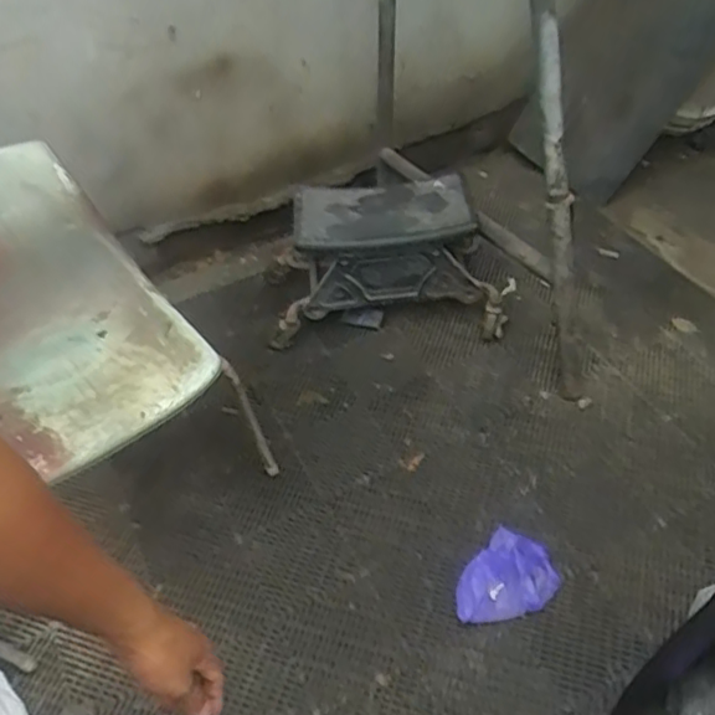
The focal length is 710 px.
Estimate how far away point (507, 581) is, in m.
1.370
